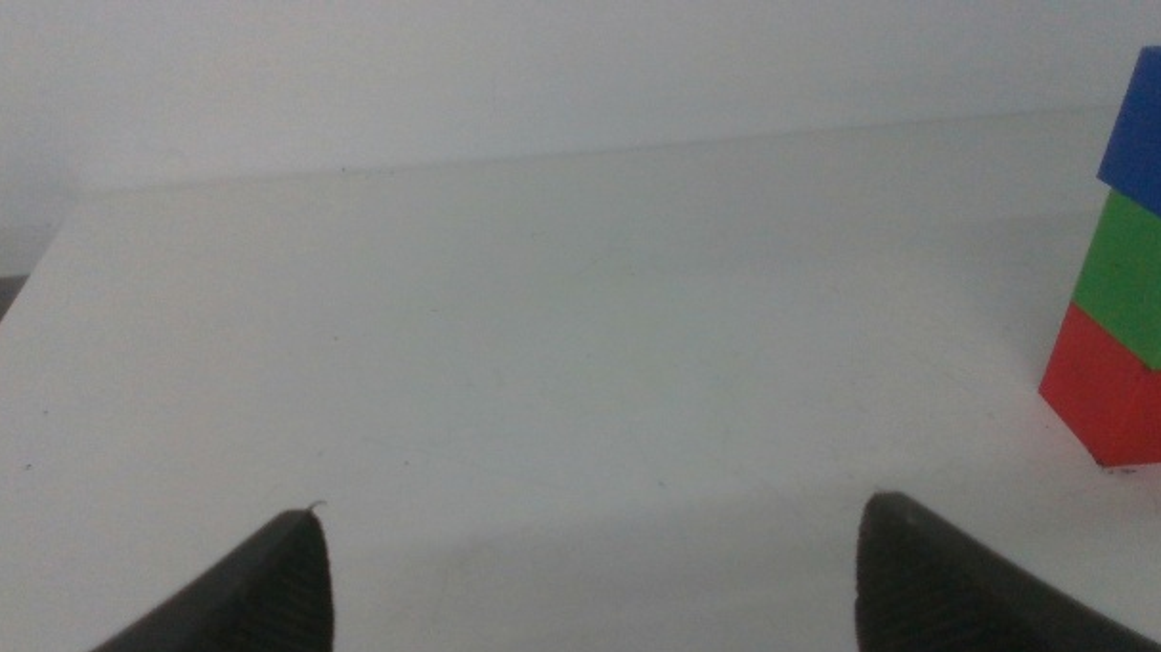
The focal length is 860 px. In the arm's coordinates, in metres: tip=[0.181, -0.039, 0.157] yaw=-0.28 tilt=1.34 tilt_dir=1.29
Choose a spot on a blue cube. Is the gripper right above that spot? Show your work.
Blue cube: at (1140, 155)
Where the gripper would land: below the picture
Offset right in the picture ~ 0.200 m
Offset up in the picture ~ 0.203 m
Picture right, in the arm's axes = (cos(yaw), sin(yaw)) = (cos(-0.28), sin(-0.28)) = (0.961, -0.276)
Picture up, in the arm's axes = (-sin(yaw), cos(yaw)) = (0.276, 0.961)
Move = offset right * picture right + offset up * picture up = 0.200 * (0.961, -0.276) + 0.203 * (0.276, 0.961) = (0.248, 0.140) m
New position = tip + move = (0.181, -0.039) + (0.248, 0.140) = (0.429, 0.101) m
Length of the move = sqrt(0.248**2 + 0.140**2) = 0.285 m
Lined up (within 0.02 m)? 0.285 >= 0.02, so no
